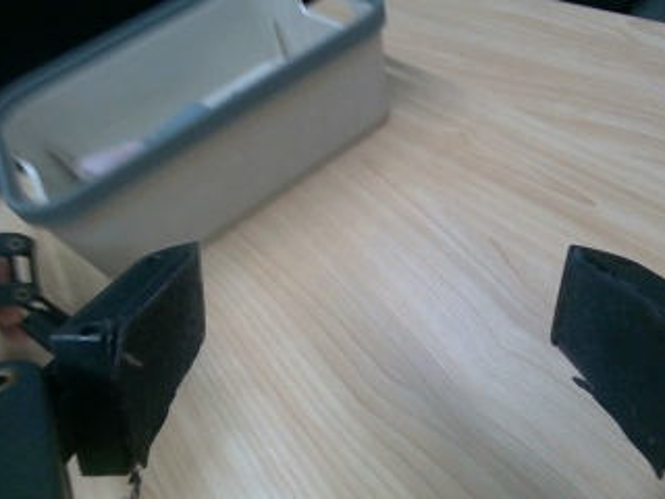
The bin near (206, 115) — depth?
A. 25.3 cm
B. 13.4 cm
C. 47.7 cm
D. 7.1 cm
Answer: A. 25.3 cm
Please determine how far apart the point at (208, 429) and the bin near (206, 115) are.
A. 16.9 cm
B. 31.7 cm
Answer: A. 16.9 cm
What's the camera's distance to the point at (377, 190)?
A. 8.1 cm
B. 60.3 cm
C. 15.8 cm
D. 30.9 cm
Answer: D. 30.9 cm
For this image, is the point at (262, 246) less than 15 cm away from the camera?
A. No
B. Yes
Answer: A. No
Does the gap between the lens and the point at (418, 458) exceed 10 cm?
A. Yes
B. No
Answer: A. Yes
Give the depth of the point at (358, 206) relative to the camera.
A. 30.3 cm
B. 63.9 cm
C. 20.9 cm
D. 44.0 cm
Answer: A. 30.3 cm
